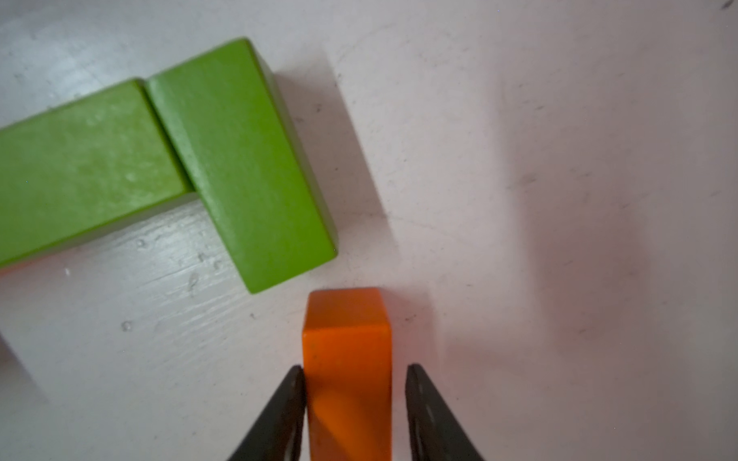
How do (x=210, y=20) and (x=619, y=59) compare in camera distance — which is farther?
(x=619, y=59)

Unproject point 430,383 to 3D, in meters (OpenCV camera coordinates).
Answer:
(0.018, 0.043, 0.083)

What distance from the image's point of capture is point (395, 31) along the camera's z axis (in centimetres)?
9.5

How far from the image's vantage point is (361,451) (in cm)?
9.3

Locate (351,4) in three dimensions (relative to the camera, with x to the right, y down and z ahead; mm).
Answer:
(-6, -72, 91)

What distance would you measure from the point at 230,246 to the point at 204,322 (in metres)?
0.053

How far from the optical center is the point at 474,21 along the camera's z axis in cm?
9.8

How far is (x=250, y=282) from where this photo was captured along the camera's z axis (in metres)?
0.080

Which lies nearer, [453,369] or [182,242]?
[182,242]

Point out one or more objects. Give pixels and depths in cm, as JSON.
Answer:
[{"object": "orange block", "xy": [347, 361], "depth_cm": 8.7}]

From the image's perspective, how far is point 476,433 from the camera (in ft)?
0.453

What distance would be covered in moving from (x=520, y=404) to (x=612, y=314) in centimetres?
5.9

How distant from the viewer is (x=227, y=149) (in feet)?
0.238

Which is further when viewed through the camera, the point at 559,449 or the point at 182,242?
the point at 559,449

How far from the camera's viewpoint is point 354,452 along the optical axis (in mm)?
93

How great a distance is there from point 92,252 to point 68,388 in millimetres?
58

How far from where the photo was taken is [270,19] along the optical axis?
89 mm
